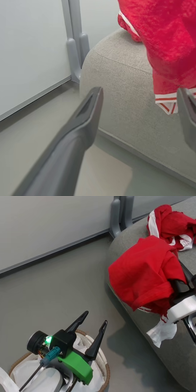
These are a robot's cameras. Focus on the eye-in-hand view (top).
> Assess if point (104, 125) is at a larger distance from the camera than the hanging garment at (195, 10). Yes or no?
yes
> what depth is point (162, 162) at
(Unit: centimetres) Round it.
45cm
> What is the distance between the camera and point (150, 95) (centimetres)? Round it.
38cm
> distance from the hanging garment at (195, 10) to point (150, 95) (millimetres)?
254mm
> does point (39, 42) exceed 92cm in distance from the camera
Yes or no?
no
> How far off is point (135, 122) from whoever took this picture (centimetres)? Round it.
43cm
